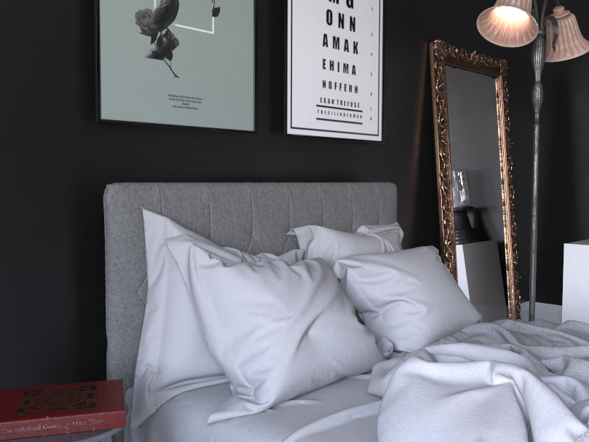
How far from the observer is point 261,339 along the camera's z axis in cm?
214

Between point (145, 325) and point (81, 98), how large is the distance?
86 centimetres

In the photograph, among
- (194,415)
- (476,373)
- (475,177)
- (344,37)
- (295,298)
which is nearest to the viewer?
(476,373)

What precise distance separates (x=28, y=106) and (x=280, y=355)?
1.21 m

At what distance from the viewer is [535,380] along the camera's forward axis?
164 cm

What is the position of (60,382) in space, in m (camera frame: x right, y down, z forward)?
(-0.85, 0.59, 2.38)

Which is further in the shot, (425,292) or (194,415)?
(425,292)

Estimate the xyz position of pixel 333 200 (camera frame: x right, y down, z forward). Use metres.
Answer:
(0.19, -0.10, 3.18)

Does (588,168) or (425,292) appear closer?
(425,292)

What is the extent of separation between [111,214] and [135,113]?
1.37ft

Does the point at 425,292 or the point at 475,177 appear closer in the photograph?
the point at 425,292

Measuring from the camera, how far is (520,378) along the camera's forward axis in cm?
169

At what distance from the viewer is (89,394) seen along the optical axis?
5.96 feet

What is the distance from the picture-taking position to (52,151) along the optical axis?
2.32 metres

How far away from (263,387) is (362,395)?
0.36 metres

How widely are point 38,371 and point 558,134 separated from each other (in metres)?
4.21

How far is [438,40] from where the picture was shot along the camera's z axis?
3.99m

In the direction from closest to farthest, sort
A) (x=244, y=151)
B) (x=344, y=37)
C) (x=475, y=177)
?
1. (x=244, y=151)
2. (x=344, y=37)
3. (x=475, y=177)

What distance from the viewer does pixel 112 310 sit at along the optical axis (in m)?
2.36

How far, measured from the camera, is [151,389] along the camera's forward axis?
223 cm

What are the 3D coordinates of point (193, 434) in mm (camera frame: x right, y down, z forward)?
(-319, 674, 2058)

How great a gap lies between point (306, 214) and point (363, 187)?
1.56ft

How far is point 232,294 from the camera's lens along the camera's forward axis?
87.2 inches
